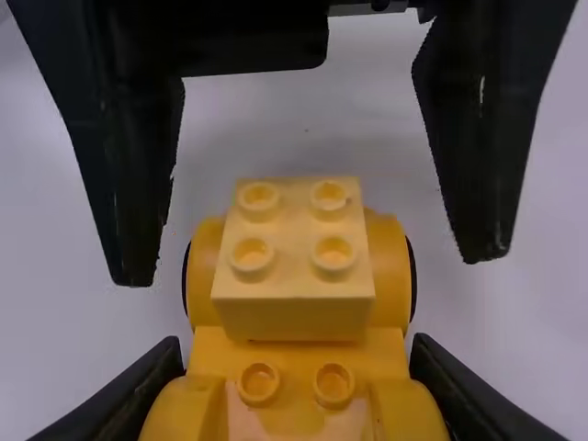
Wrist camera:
- What distance lies between the pale yellow two-by-two block near 292,311 and the tips of the gripper, in m?
- about 0.031 metres
